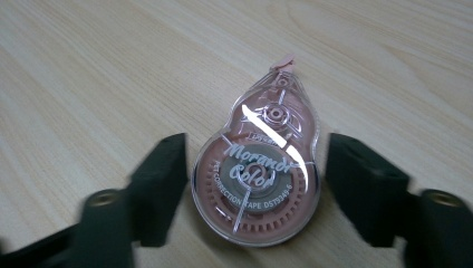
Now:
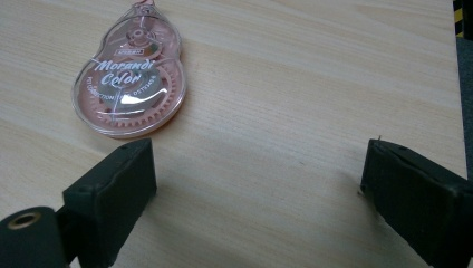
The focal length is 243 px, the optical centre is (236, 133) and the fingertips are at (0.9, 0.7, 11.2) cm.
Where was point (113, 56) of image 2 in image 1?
[245, 139]
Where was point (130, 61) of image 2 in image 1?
[264, 153]
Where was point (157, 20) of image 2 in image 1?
[296, 96]
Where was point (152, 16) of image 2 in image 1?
[291, 89]
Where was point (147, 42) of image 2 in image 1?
[285, 130]
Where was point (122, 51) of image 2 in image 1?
[256, 137]
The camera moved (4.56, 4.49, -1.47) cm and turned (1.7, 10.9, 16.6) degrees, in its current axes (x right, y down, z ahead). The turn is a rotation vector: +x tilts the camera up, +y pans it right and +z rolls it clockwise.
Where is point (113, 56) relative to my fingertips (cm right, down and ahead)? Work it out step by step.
Match in image 1: (245, 139)
Lens distortion: small
Corrected for the turn = (245, 139) rotated by (-1.7, -10.9, -16.6) degrees = (202, 150)
Disparity in y = 150 - 56 = 94 px
Pixels from centre = 150 - 133 = 17 px
Depth = (focal length * move down - pixels from centre * move ahead) / disparity = (243 * 4.49 - 17 * (-1.47)) / 94 = (1091.07 - (-24.99)) / 94 = 1116.06 / 94 = 11.9 cm
Right of the camera = (x - centre x) * depth / focal length = (113 - 236) * 11.9 / 243 = -6.0 cm
Down from the camera = (y - centre y) * depth / focal length = (56 - 133) * 11.9 / 243 = -3.8 cm
Offset = (right, down, depth) - fingertips = (-6.0, -3.8, 11.9) - (0.9, 0.7, 11.2) = (-6.9, -4.5, 0.7) cm
Would closing now pinch that exact spot? no
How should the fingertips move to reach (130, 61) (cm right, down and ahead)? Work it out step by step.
Match in image 1: (264, 153)
Lens distortion: small
Corrected for the turn = (264, 153) rotated by (-1.7, -10.9, -16.6) degrees = (224, 158)
Disparity in y = 158 - 61 = 97 px
Pixels from centre = 158 - 133 = 25 px
Depth = (focal length * move down - pixels from centre * move ahead) / disparity = (243 * 4.49 - 25 * (-1.47)) / 97 = (1091.07 - (-36.75)) / 97 = 1127.82 / 97 = 11.6 cm
Right of the camera = (x - centre x) * depth / focal length = (130 - 236) * 11.6 / 243 = -5.1 cm
Down from the camera = (y - centre y) * depth / focal length = (61 - 133) * 11.6 / 243 = -3.4 cm
Offset = (right, down, depth) - fingertips = (-5.1, -3.4, 11.6) - (0.9, 0.7, 11.2) = (-6.0, -4.1, 0.4) cm
Would closing now pinch that exact spot? no
